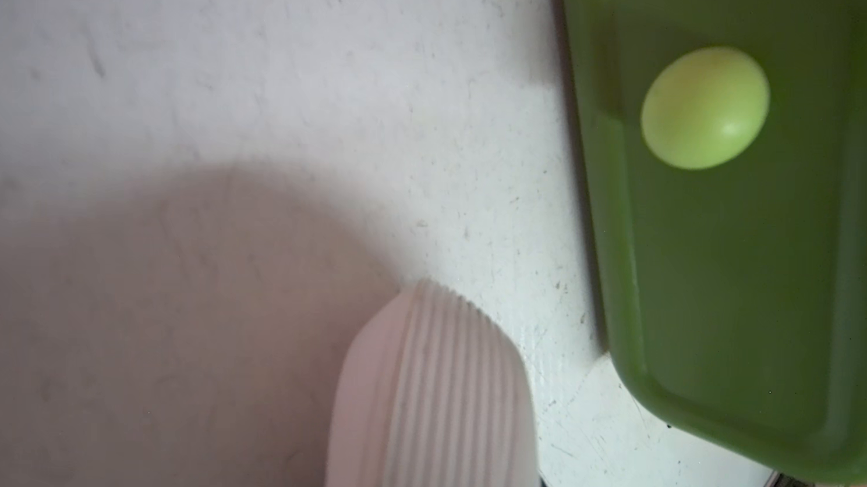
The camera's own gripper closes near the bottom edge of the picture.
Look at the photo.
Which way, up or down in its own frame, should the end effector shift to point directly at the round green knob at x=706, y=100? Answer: up
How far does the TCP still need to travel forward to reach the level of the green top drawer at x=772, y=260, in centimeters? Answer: 2.2 centimeters
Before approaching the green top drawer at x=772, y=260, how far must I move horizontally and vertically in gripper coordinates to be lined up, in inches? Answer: right 3.1 inches, up 1.8 inches
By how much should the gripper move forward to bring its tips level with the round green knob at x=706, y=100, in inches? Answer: 1.0 inches
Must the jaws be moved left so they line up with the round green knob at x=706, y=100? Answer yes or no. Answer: no
